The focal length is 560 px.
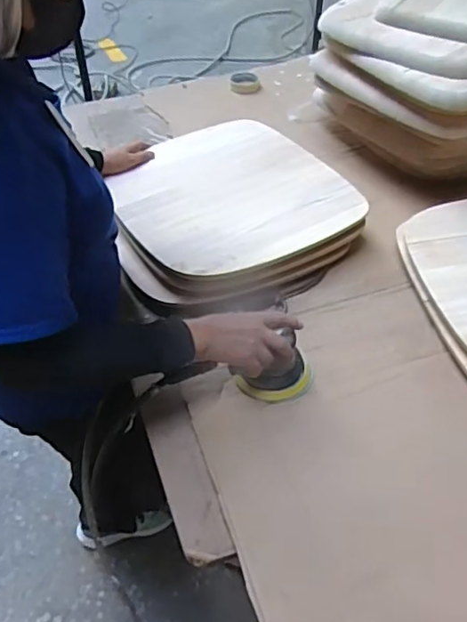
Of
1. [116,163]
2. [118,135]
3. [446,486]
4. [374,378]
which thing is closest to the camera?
[446,486]

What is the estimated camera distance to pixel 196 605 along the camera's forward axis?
135.8 centimetres

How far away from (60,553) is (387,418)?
104.6 cm

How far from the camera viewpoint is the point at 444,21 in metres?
1.07

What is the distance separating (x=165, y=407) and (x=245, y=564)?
250 mm

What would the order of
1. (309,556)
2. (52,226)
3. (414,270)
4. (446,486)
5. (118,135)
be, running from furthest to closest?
(118,135), (414,270), (446,486), (309,556), (52,226)

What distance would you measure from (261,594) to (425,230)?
0.64 meters

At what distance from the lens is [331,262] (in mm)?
1004

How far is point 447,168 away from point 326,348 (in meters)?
0.53

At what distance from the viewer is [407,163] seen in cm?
115.0

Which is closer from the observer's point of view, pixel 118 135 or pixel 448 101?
pixel 448 101

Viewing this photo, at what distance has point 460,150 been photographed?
109.3cm

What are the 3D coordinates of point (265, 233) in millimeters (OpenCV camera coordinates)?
(56, -135, 963)

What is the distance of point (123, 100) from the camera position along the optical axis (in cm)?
144.9

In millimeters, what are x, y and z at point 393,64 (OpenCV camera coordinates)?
(300, -462, 1029)

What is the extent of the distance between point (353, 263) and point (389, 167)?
1.215 feet

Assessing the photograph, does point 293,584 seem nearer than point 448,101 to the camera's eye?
Yes

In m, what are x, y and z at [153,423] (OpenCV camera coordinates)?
(-0.115, 0.160, 0.804)

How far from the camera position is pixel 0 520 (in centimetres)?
150.7

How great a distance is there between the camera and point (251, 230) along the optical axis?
965mm

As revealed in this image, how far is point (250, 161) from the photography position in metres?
1.10

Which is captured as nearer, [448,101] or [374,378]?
[374,378]

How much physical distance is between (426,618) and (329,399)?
0.935 ft
